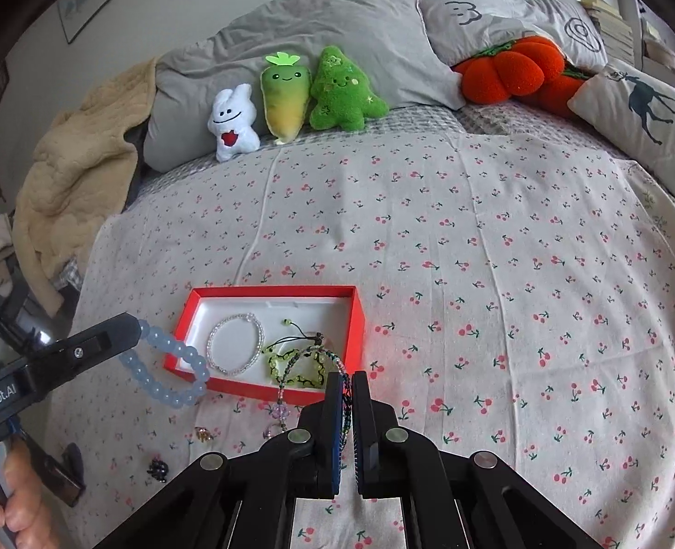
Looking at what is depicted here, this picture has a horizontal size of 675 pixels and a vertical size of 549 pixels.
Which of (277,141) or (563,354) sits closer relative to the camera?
(563,354)

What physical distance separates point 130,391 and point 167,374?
0.072m

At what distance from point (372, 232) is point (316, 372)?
0.192m

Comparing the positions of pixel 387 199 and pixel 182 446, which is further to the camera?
pixel 387 199

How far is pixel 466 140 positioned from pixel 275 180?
12.47 inches

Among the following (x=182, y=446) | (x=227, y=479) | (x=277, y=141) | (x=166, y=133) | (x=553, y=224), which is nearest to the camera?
(x=227, y=479)

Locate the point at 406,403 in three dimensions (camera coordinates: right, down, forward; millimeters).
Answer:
(57, 105, 211)

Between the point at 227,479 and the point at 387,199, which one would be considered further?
the point at 387,199

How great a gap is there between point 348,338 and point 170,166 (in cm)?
83.9

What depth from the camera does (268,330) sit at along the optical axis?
0.822ft

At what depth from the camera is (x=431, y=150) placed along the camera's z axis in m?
0.390

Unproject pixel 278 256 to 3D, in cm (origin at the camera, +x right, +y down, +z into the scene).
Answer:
(-7.2, -2.3, 34.4)

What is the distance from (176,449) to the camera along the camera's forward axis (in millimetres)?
218

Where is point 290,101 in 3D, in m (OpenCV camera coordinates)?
(-0.103, -0.373, 0.522)

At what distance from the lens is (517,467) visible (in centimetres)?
14.6

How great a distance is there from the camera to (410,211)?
1.157 feet

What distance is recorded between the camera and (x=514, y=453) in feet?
0.508

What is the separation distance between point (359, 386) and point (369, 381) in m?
0.142

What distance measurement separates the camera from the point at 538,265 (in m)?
0.263

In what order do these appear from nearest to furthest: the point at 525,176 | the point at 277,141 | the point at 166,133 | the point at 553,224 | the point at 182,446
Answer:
the point at 182,446, the point at 553,224, the point at 525,176, the point at 277,141, the point at 166,133

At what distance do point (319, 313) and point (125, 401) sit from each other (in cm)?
28.8

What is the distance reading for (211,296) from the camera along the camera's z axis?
281 mm

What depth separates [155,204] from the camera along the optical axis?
1.634 feet
